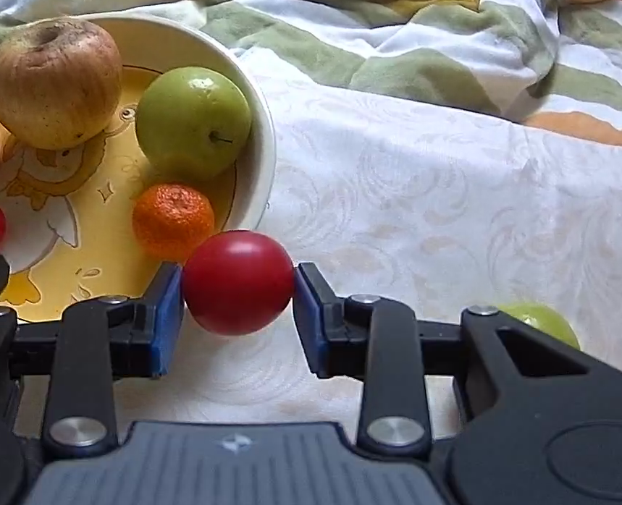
the depth at the big russet apple seen at <56, 82> (cm)? Return JSON. Answer: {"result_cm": 21.2}
dist the big russet apple seen at <56, 82> to the green apple seen at <193, 132> (cm)? Return JSON. Answer: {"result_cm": 6.7}
does the green apple seen at <193, 132> sit closer to the lens than the larger red fruit seen at <239, 282> does
Return JSON. Answer: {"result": false}
Which of the two, the spot at <35, 132> or the spot at <359, 181>, is further from the camera? Return JSON. Answer: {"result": "spot at <359, 181>"}
